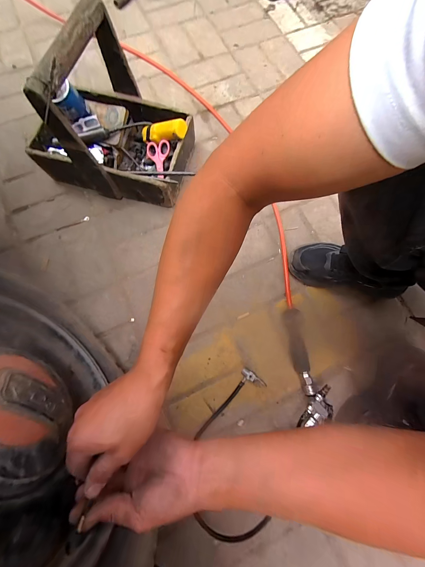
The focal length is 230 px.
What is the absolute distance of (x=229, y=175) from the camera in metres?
0.200

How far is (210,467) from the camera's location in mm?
250

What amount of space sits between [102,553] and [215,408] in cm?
29.2

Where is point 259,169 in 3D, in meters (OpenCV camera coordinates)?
(0.039, -0.095, 0.182)

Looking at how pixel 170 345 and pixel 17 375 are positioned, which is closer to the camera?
pixel 170 345

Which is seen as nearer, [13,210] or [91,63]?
[13,210]

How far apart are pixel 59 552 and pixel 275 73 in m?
1.112

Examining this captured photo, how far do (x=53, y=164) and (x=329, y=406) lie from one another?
2.720ft

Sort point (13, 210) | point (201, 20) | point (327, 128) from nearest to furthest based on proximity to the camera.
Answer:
point (327, 128) → point (13, 210) → point (201, 20)

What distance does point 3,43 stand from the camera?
28.43 inches

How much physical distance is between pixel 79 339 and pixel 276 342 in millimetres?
408

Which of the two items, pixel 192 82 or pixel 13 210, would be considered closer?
pixel 13 210

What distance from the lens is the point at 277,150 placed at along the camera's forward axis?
168 mm

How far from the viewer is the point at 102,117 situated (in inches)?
23.60

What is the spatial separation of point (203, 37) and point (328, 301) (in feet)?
3.148

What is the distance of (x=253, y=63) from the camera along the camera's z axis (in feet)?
2.363

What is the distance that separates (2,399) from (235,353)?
39.6cm

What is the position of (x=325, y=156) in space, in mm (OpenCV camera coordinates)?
(79, -89, 153)

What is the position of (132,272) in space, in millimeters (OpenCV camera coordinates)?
(-195, -30, 565)

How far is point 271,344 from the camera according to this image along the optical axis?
0.531 m

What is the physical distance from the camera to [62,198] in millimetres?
610

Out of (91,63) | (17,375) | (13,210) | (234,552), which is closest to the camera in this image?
(17,375)

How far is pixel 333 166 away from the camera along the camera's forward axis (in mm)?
155
